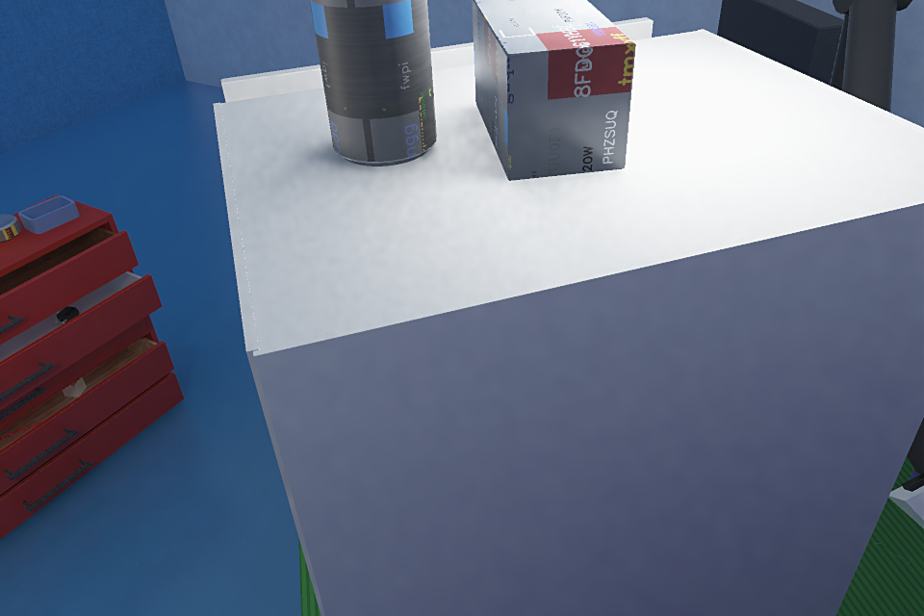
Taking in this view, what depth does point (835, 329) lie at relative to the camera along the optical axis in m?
0.418

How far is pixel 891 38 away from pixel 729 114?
433 mm

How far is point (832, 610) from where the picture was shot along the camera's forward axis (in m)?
0.633

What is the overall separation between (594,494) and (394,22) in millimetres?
290

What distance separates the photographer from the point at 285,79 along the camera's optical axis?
2.057 feet

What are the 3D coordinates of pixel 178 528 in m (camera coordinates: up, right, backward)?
(-0.517, -0.663, -1.724)

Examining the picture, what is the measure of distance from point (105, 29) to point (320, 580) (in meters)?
4.243

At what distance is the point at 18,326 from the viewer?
1582 millimetres

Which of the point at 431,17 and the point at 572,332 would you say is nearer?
the point at 572,332

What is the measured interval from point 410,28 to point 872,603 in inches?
30.23

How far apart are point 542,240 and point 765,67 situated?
306 millimetres

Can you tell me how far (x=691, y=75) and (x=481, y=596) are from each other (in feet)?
1.309

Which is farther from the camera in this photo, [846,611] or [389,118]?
[846,611]

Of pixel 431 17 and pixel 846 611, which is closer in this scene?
pixel 846 611

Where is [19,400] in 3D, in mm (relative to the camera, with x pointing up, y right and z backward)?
(-214, -1021, -1701)

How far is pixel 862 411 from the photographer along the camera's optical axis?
474mm

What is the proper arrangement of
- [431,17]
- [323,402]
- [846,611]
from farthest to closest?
[431,17] > [846,611] > [323,402]

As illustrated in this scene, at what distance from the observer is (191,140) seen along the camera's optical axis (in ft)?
11.930

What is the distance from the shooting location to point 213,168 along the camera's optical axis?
3.348 meters

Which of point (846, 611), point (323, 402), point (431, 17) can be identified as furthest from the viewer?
point (431, 17)

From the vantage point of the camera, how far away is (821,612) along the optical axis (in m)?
0.628

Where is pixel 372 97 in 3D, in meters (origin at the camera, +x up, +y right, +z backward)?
(0.120, -0.051, -0.420)

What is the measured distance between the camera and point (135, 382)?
1899 millimetres
